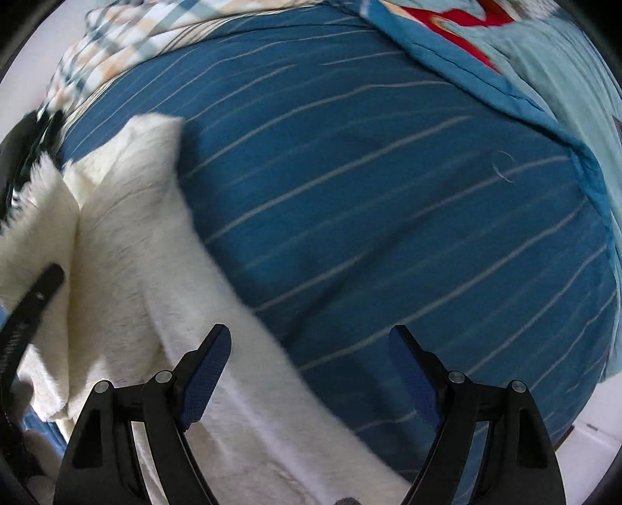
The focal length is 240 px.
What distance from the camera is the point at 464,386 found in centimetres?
6.3

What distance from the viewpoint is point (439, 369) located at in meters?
0.073

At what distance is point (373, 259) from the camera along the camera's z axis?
172mm

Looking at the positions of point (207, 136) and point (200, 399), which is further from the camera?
point (207, 136)

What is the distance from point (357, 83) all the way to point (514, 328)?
0.914 feet

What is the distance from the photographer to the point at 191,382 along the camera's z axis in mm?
69

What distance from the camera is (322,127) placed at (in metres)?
0.192

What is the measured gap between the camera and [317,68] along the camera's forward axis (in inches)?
8.07

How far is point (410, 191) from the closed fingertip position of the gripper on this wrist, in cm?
13.2

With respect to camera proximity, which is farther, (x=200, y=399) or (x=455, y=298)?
(x=455, y=298)

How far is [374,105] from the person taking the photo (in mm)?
193

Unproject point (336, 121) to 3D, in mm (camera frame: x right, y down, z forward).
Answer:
(22, -130, 192)

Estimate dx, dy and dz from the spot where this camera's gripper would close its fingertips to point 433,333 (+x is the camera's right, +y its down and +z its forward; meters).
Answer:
(0.086, 0.014, 0.025)

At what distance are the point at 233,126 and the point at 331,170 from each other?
109mm

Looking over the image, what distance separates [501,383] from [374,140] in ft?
0.777

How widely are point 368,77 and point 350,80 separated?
0.022 m

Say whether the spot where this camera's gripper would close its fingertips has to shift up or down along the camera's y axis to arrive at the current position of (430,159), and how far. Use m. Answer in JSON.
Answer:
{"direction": "up", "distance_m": 0.127}

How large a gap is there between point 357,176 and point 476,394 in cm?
17.2

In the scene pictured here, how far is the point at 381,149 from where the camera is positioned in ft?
0.609

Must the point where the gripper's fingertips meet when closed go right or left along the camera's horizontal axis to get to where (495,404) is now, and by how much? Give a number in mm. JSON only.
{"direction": "right", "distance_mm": 61}

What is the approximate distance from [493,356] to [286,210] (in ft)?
0.675

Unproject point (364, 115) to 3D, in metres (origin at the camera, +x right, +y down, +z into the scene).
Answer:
(0.048, -0.137, 0.191)

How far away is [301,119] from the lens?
0.641ft

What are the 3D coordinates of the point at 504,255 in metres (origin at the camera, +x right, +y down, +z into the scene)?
(0.163, -0.007, 0.156)
